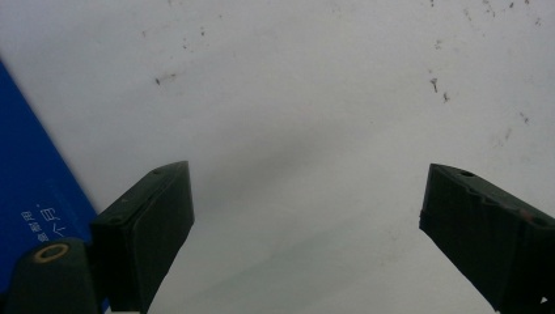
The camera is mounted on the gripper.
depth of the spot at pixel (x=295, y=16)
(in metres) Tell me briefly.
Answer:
The distance between the lens and the spot at pixel (x=295, y=16) is 0.138 m.
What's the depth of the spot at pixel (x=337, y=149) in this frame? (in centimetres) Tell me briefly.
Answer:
In camera coordinates, the spot at pixel (x=337, y=149) has a depth of 15.1 cm.
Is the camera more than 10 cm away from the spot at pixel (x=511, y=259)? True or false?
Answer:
false
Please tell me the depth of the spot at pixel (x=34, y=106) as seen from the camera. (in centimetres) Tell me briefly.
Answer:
The distance between the lens and the spot at pixel (x=34, y=106) is 13.1 cm.
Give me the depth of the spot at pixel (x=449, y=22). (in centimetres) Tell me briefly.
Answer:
The depth of the spot at pixel (x=449, y=22) is 14.8 cm.
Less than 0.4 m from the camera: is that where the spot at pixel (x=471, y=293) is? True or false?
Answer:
true
